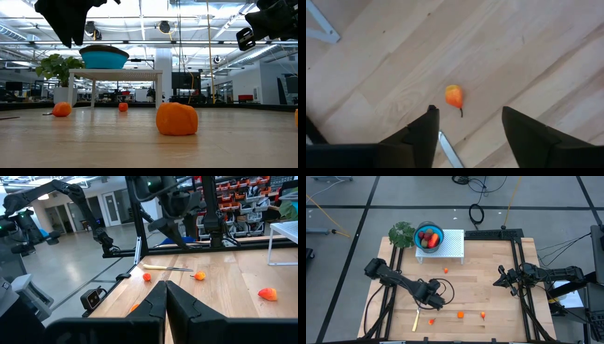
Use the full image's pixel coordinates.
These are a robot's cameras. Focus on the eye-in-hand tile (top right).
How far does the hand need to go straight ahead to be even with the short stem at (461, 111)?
118 millimetres
